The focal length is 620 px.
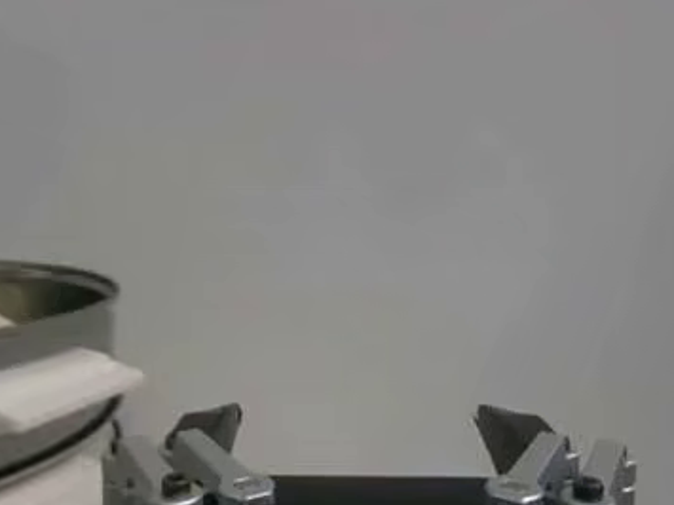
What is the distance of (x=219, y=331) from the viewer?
0.619 metres

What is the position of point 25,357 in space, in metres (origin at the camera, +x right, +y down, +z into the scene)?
(-0.152, 0.051, 0.299)

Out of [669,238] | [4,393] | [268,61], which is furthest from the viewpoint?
[268,61]

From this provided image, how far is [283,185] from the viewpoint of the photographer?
1.945 ft

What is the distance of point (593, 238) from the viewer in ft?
1.733

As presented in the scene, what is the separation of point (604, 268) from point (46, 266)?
1.506ft

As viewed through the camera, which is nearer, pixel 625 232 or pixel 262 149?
pixel 625 232

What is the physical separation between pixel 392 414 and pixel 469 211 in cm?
20.3

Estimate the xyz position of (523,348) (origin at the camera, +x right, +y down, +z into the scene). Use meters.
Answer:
(0.165, 0.085, 0.550)

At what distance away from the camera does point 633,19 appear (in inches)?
20.00

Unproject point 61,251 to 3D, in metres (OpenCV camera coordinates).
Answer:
(-0.293, -0.001, 0.657)

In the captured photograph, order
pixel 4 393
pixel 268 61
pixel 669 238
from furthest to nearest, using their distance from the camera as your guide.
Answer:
pixel 268 61
pixel 669 238
pixel 4 393

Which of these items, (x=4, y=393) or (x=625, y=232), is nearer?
(x=4, y=393)

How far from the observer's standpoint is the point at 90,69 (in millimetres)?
637

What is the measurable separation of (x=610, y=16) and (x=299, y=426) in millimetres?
457

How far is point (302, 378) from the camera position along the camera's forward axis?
0.602 metres

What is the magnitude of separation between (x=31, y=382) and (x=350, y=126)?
372 millimetres

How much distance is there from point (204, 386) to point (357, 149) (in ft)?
0.928

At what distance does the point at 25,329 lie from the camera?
11.82 inches

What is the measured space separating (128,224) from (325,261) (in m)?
0.212

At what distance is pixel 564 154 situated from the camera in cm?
52.9

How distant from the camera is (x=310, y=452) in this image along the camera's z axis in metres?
0.607

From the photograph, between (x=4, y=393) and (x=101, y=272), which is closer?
(x=4, y=393)
